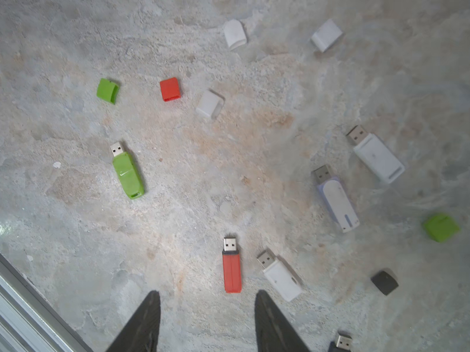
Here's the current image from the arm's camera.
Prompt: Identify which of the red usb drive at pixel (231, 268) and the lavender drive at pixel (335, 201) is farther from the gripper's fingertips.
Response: The lavender drive.

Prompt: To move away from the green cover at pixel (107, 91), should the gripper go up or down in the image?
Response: Down.

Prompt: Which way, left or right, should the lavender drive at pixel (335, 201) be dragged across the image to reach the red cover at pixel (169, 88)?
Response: Left.

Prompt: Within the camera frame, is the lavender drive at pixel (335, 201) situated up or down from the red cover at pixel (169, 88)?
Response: Down.

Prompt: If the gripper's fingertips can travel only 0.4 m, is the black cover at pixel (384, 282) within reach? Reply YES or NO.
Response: YES.

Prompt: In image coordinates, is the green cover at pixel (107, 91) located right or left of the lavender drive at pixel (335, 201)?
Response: Left.

